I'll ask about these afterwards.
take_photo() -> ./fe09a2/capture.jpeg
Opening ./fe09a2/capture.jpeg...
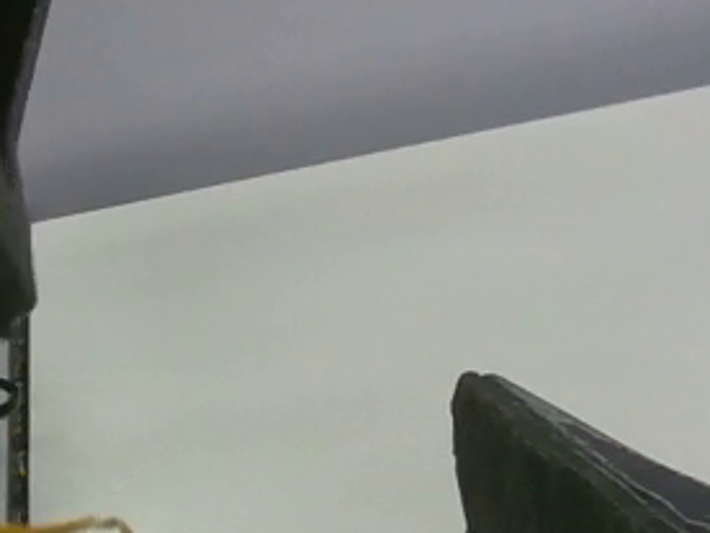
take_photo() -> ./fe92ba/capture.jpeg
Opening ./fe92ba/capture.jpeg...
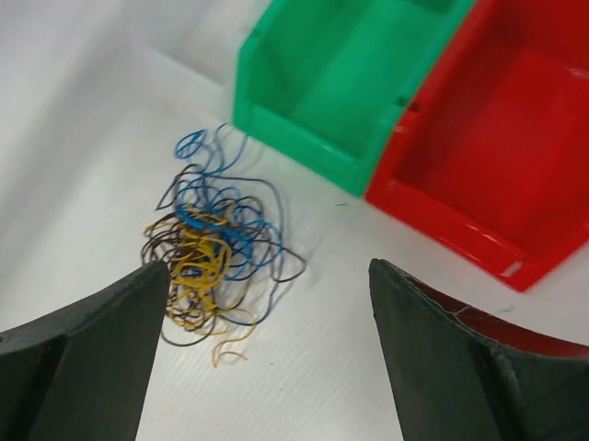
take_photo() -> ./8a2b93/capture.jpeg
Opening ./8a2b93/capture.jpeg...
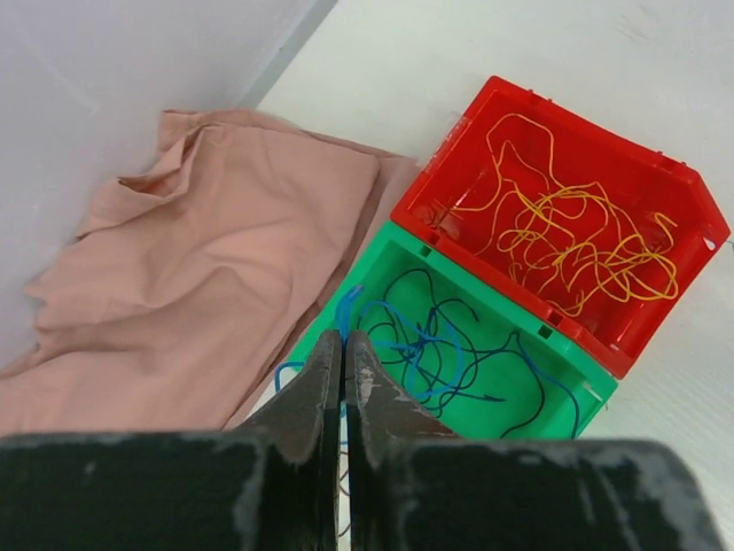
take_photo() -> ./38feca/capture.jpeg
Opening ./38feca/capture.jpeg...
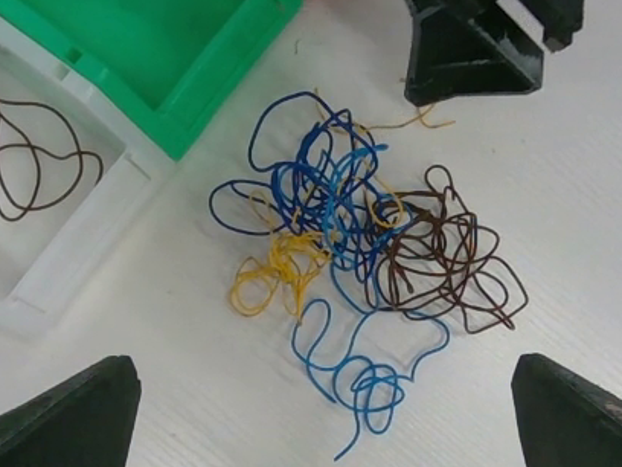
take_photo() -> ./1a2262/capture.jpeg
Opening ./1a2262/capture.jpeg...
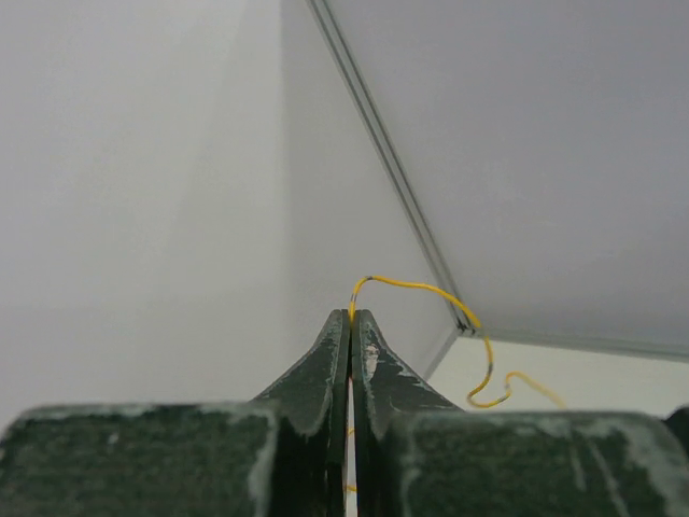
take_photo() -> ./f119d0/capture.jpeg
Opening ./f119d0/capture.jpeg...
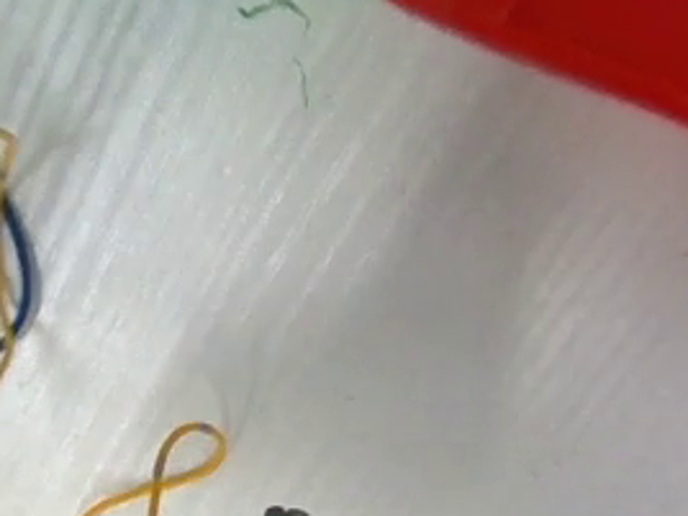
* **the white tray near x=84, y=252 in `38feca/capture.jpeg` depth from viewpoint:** 13.9 inches
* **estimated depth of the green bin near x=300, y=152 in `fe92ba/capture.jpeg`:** 11.9 inches
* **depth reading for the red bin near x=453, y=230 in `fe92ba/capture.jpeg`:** 10.4 inches
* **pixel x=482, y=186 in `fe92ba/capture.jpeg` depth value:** 11.9 inches
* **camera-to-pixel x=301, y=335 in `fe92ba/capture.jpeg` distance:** 12.2 inches
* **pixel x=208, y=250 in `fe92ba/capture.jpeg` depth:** 12.0 inches
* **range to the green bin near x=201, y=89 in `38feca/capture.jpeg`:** 14.4 inches
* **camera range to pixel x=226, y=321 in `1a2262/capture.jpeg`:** 29.1 inches
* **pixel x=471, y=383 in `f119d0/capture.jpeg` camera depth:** 7.4 inches
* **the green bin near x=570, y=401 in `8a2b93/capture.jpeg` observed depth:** 12.5 inches
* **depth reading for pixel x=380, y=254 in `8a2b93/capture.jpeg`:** 13.2 inches
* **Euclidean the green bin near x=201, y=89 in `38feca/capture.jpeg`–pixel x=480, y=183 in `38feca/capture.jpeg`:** 6.9 inches
